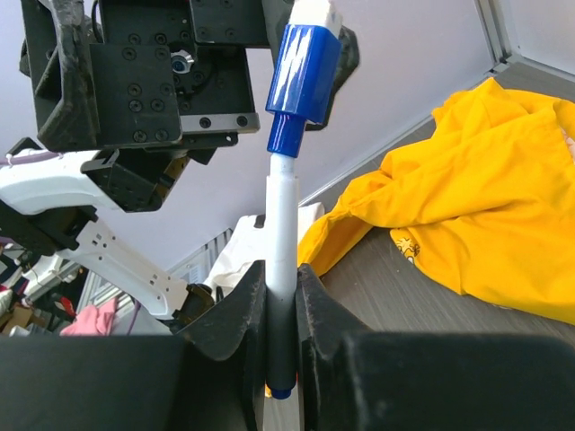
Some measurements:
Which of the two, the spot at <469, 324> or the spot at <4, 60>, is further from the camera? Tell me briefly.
Probably the spot at <4, 60>.
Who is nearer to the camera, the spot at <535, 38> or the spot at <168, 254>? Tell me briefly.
The spot at <535, 38>, I think.
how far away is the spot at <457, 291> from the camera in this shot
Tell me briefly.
About 52.2 centimetres.
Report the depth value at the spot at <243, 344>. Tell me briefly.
Its depth is about 7.4 centimetres.
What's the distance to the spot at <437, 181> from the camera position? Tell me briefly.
It's roughly 56.6 centimetres from the lens.
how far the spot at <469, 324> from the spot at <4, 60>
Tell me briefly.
I get 85.2 centimetres.
